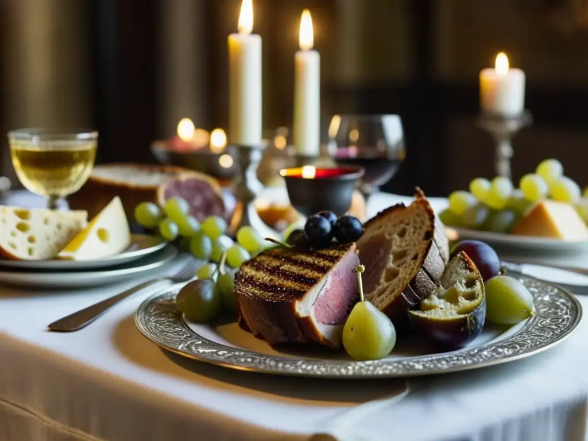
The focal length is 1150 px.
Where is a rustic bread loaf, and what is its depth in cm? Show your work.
Pixel: (133, 186)
Opposite edges: (68, 197), (213, 178)
Size in the image = sqrt((213 - 68)^2 + (197 - 178)^2) = 146 px
Real size: about 15.5 cm
Distance from the camera = focal length * real size / size in the image = 1150 * 15.5 / 146 = 122.1 cm
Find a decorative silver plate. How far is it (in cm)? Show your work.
Pixel: (395, 364)
Opposite edges: (145, 336), (579, 321)
Size in the image = sqrt((579 - 145)^2 + (336 - 321)^2) = 434 px
Real size: about 26.4 cm
Distance from the camera = focal length * real size / size in the image = 1150 * 26.4 / 434 = 70.0 cm
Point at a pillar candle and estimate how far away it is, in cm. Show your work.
Pixel: (306, 92)
Opposite edges: (306, 10), (309, 155)
Size in the image = sqrt((309 - 306)^2 + (155 - 10)^2) = 145 px
Real size: about 14.2 cm
Distance from the camera = focal length * real size / size in the image = 1150 * 14.2 / 145 = 112.6 cm
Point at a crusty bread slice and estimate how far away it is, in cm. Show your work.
Pixel: (402, 257)
Opposite edges: (389, 316), (418, 189)
Size in the image = sqrt((418 - 389)^2 + (316 - 189)^2) = 130 px
Real size: about 8.6 cm
Distance from the camera = focal length * real size / size in the image = 1150 * 8.6 / 130 = 76.1 cm
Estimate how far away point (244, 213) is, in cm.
104.5
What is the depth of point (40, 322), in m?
0.79
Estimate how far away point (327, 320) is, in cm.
71.5
